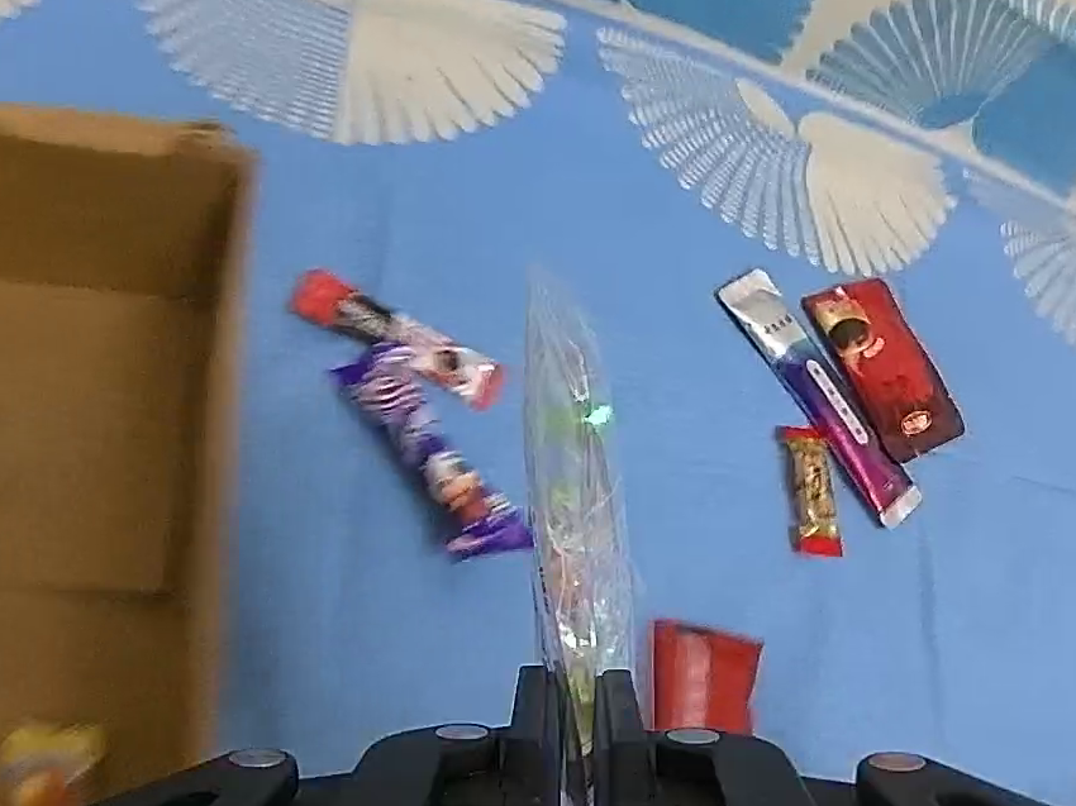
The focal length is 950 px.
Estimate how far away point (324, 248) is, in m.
0.42
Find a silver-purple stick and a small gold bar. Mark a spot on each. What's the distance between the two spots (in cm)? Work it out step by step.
Silver-purple stick: at (812, 394), depth ≈ 49.0 cm
Small gold bar: at (812, 491), depth ≈ 46.9 cm
Offset across the image ≈ 5.1 cm
Depth offset = 49.0 - 46.9 = 2.1 cm
Distance = sqrt(offset across the image^2 + depth offset^2) = sqrt(5.1^2 + 2.1^2) = 5.5 cm
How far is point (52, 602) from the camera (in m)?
0.30
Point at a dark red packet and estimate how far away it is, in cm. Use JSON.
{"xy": [882, 367], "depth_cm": 52.2}
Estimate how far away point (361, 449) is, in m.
0.40
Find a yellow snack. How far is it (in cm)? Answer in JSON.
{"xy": [47, 761], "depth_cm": 26.4}
